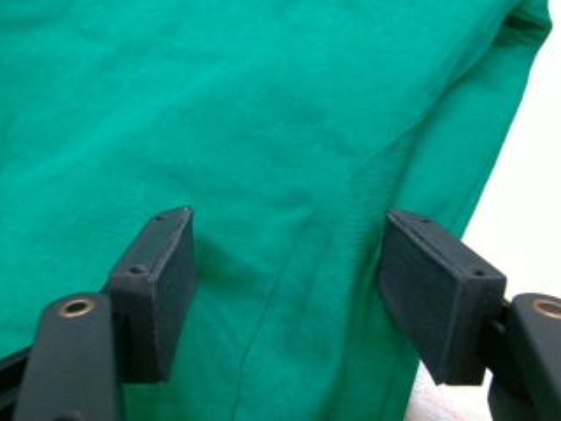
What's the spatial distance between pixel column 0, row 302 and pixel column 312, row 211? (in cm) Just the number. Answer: 8.1
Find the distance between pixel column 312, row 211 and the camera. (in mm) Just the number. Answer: 100
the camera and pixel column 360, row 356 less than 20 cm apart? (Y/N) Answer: Y
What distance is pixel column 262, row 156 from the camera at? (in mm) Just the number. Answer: 105
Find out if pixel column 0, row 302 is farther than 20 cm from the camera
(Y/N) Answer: N
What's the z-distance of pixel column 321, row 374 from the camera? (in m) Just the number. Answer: 0.083
